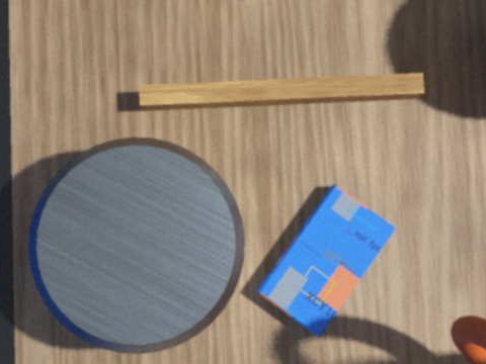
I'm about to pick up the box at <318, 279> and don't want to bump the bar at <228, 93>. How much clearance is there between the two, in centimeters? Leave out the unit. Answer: 4
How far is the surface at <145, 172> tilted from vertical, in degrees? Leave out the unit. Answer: 90
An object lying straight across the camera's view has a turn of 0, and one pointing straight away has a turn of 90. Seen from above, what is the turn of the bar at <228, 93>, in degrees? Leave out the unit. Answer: 3
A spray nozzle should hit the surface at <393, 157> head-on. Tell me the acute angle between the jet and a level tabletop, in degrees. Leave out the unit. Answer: 90
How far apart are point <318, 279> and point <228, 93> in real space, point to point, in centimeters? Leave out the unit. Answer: 9
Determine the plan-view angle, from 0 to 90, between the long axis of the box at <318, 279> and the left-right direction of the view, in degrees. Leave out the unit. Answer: 54
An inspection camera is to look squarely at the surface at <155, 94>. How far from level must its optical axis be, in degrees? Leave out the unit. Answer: 90
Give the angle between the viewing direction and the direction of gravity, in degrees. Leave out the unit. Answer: 7
